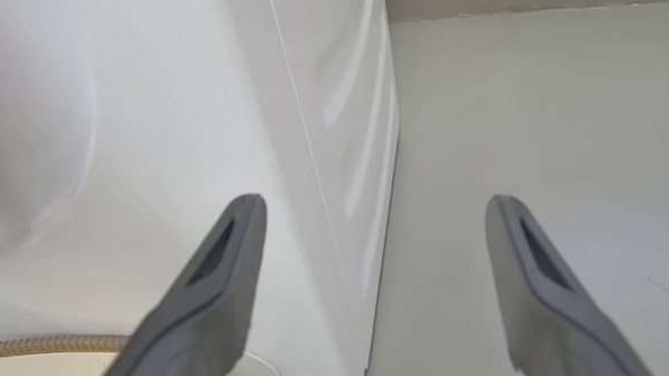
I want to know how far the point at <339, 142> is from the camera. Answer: 43.4 cm.
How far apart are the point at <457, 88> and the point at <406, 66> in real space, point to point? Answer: 11.9 cm.
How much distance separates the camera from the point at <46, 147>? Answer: 33.5 cm.
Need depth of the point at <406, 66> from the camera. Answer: 94.4 cm.
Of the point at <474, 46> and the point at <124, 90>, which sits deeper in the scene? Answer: The point at <474, 46>.
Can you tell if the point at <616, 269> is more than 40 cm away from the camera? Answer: Yes.
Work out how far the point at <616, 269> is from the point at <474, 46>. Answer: 50.9 cm.
